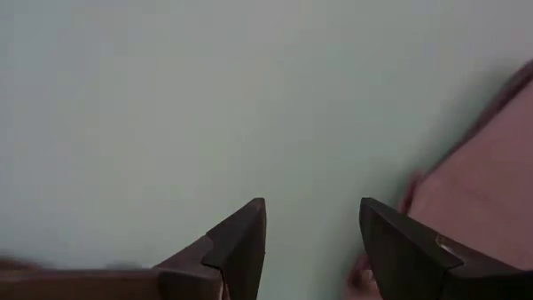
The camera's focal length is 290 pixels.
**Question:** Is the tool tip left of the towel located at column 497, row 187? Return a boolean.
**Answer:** true

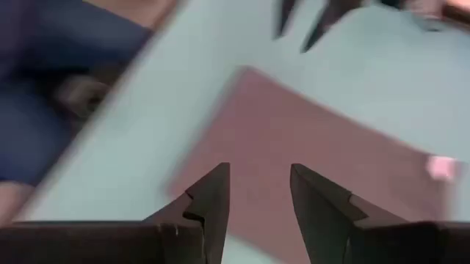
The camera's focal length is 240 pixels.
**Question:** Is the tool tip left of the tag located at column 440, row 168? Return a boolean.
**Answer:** true

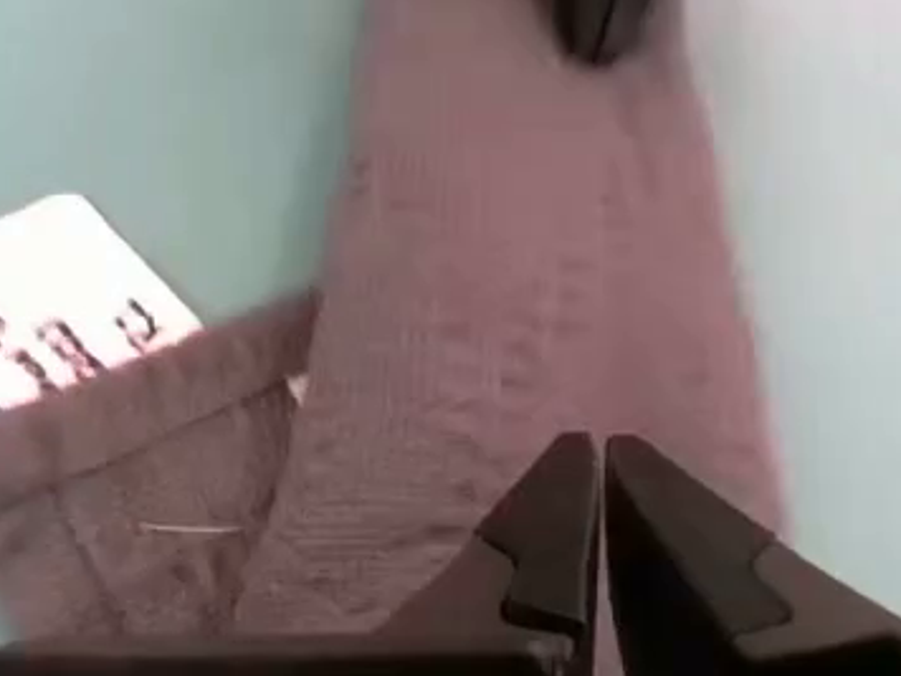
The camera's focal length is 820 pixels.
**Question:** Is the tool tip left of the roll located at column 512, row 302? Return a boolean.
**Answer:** false

